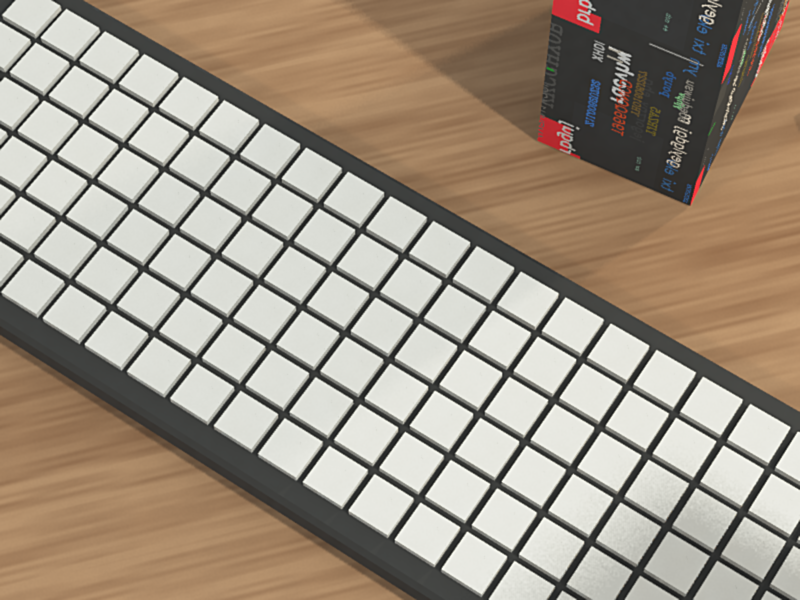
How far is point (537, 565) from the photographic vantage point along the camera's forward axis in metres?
0.677

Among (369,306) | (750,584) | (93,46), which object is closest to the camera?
(750,584)

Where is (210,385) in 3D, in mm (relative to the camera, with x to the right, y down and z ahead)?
(-67, 30, 708)

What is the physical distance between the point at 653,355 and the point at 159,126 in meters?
0.205

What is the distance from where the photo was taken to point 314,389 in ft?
2.320

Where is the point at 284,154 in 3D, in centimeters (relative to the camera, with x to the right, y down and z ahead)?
(-4.3, -5.4, 75.1)

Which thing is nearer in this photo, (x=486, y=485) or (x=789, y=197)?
(x=486, y=485)

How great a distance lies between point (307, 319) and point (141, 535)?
9.6cm

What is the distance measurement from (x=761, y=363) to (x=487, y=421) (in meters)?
0.107

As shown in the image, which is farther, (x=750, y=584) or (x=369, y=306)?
(x=369, y=306)

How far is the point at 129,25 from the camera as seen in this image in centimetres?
80.2

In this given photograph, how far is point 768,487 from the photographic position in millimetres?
690

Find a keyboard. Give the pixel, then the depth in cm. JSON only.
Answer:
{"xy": [366, 344], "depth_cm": 71.8}

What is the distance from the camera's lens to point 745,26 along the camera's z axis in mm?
681

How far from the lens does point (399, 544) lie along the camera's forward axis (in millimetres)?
683

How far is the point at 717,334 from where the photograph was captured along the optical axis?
739mm

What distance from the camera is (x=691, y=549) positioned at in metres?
0.680

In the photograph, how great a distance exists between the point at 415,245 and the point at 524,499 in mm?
105
